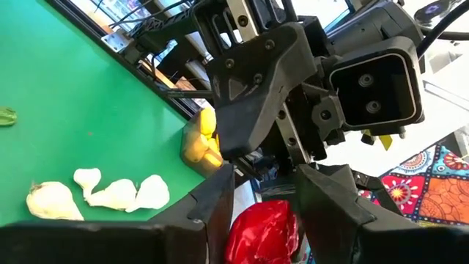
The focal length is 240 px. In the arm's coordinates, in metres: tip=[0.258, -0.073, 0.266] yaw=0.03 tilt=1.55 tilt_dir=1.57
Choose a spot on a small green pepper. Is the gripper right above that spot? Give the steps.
Small green pepper: pixel (9, 116)
Spot straight below the gripper: below the image
Error right in the image ≈ -0.174 m
Error up in the image ≈ 0.204 m
Image right, in the arm's axes = (cos(yaw), sin(yaw)) = (cos(0.03), sin(0.03)) = (1.000, 0.030)
Image up, in the arm's axes = (-sin(yaw), cos(yaw)) = (-0.030, 1.000)
Move = error right × image right + error up × image up = -0.174 × (1.000, 0.030) + 0.204 × (-0.030, 1.000) = (-0.180, 0.199) m
Goal = tip + move = (0.258, -0.073) + (-0.180, 0.199) = (0.078, 0.126) m
Length of the move = √((-0.180)² + 0.199²) = 0.268 m
Lined up (within 0.02 m)? 0.268 ≥ 0.02, so no
